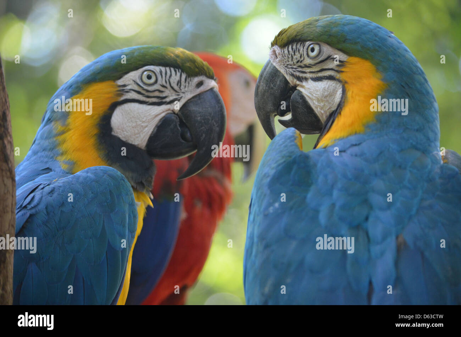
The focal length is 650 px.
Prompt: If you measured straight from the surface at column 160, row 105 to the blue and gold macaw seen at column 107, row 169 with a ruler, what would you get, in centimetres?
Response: 8.0 centimetres

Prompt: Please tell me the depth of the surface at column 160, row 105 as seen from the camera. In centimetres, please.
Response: 53.7 centimetres

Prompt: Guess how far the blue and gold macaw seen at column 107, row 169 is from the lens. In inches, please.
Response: 19.2 inches

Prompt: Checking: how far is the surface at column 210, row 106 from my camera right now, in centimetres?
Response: 54.2 centimetres

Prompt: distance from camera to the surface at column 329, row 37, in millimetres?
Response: 486 millimetres

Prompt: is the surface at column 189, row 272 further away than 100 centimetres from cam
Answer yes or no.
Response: no

